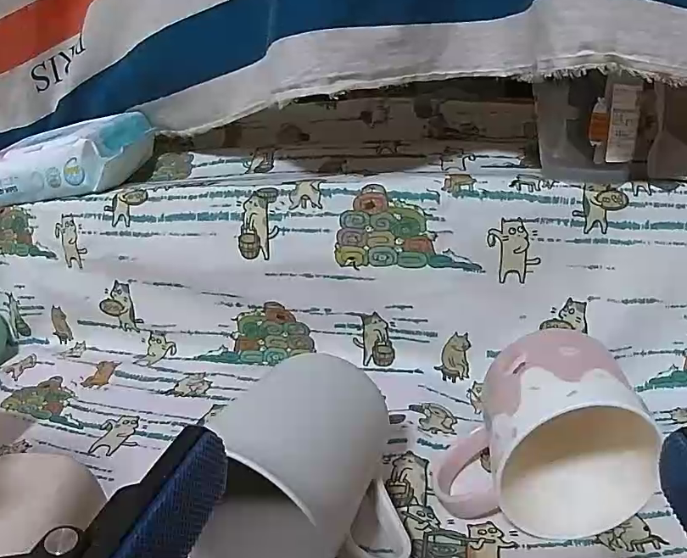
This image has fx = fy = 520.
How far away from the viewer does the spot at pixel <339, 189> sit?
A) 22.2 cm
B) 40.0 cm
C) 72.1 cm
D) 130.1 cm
B
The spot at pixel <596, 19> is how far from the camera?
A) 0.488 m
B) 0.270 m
B
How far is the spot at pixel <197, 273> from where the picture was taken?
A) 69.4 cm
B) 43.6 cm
B
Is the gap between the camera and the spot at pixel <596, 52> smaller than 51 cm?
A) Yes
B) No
A
